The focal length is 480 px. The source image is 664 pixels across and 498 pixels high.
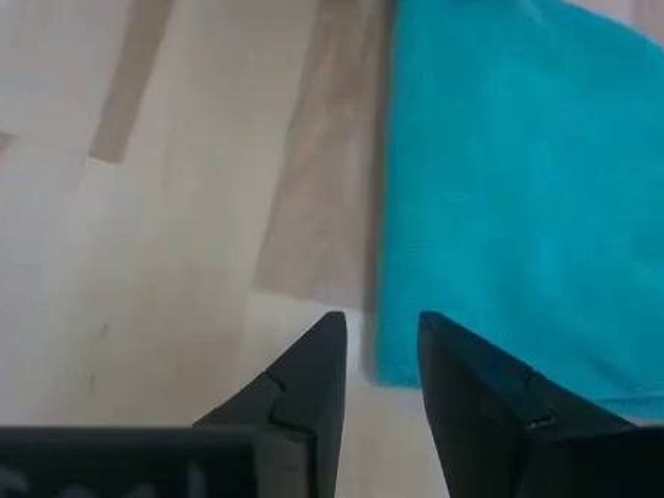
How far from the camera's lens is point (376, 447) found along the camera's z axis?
5.47 inches

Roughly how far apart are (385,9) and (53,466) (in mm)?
178

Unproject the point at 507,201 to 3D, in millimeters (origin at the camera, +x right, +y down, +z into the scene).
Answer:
(59, -16, 161)

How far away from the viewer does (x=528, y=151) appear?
0.167 m

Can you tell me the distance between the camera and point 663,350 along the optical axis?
0.528 ft

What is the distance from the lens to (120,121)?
14.0cm

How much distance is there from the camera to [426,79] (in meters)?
0.164

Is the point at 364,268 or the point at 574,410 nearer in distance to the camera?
the point at 574,410

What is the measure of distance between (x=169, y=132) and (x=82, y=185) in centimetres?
2.9

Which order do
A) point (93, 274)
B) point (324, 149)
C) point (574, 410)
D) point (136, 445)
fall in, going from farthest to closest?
point (324, 149) → point (93, 274) → point (574, 410) → point (136, 445)

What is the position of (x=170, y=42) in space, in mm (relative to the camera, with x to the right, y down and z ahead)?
(-51, -65, 150)

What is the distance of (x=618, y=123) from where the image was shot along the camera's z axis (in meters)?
0.178

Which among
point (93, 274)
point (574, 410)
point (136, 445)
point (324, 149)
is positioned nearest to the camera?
point (136, 445)

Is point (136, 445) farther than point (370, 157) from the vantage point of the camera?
No

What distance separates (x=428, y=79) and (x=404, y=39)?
0.017 meters

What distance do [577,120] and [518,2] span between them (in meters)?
0.050

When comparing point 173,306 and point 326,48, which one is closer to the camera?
point 173,306

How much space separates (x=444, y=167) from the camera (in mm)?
158

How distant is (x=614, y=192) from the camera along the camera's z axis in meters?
0.173

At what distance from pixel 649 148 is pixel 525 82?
55 millimetres

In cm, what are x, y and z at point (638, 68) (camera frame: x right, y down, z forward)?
(11.8, -6.9, 18.1)

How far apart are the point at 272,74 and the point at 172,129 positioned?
3.8cm

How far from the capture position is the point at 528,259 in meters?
0.157
